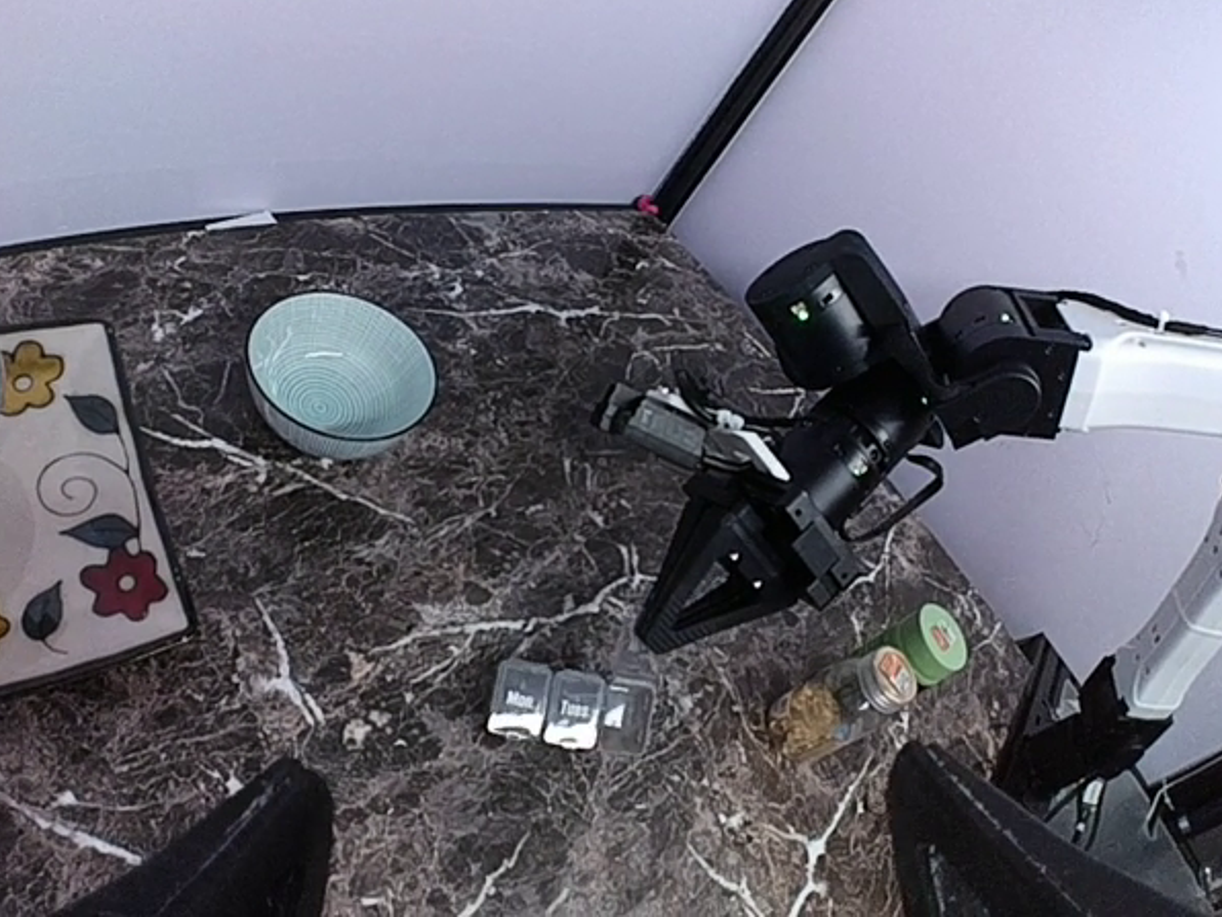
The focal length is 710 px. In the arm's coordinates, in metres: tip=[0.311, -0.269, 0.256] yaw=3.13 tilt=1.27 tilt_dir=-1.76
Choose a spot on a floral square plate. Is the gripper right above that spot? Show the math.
Floral square plate: pixel (68, 579)
Going straight down, the gripper lands at: (333, 912)
Gap right in the picture ≈ -0.158 m
Gap up in the picture ≈ 0.111 m
Picture right, in the arm's axes = (cos(yaw), sin(yaw)) = (cos(3.13), sin(3.13)) = (-1.000, 0.012)
Picture up, in the arm's axes = (-sin(yaw), cos(yaw)) = (-0.012, -1.000)
Move = gap right × picture right + gap up × picture up = -0.158 × (-1.000, 0.012) + 0.111 × (-0.012, -1.000) = (0.157, -0.113) m
New position = tip + move = (0.311, -0.269) + (0.157, -0.113) = (0.468, -0.382) m
Distance to move = √(0.157² + (-0.113)²) = 0.193 m
Lined up (within 0.02 m)? 0.193 ≥ 0.02, so no
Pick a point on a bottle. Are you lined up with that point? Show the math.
Bottle: pixel (862, 692)
Going straight down, the gripper lands at: (333, 912)
Gap right in the picture ≈ 0.262 m
Gap up in the picture ≈ 0.132 m
Picture right, in the arm's axes = (cos(yaw), sin(yaw)) = (cos(3.13), sin(3.13)) = (-1.000, 0.012)
Picture up, in the arm's axes = (-sin(yaw), cos(yaw)) = (-0.012, -1.000)
Move = gap right × picture right + gap up × picture up = 0.262 × (-1.000, 0.012) + 0.132 × (-0.012, -1.000) = (-0.264, -0.129) m
New position = tip + move = (0.311, -0.269) + (-0.264, -0.129) = (0.047, -0.398) m
Distance to move = √((-0.264)² + (-0.129)²) = 0.294 m
Lined up (within 0.02 m)? 0.294 ≥ 0.02, so no
